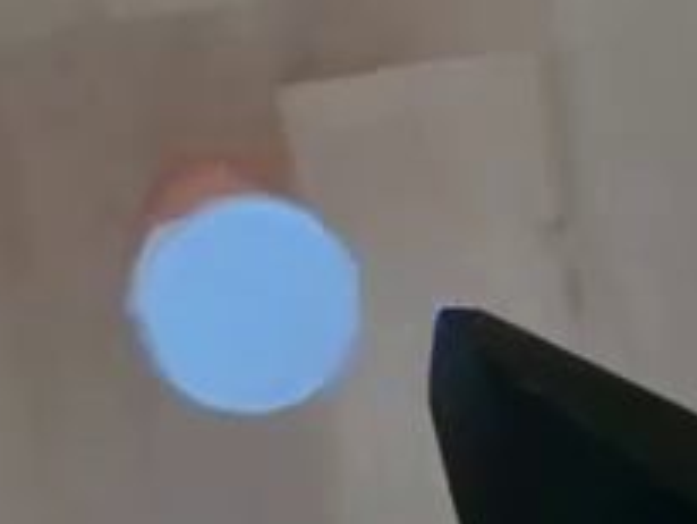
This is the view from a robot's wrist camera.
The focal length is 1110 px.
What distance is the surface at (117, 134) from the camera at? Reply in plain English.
Looking through the camera, the surface at (117, 134) is about 18.7 centimeters away.
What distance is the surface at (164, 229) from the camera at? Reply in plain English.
Looking through the camera, the surface at (164, 229) is about 13.5 centimeters away.
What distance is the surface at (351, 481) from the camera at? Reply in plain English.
Looking through the camera, the surface at (351, 481) is about 20.8 centimeters away.
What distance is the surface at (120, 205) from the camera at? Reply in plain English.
Looking through the camera, the surface at (120, 205) is about 19.0 centimeters away.
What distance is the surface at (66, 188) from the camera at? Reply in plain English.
Looking through the camera, the surface at (66, 188) is about 18.7 centimeters away.
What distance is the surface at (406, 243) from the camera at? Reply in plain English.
Looking through the camera, the surface at (406, 243) is about 20.1 centimeters away.
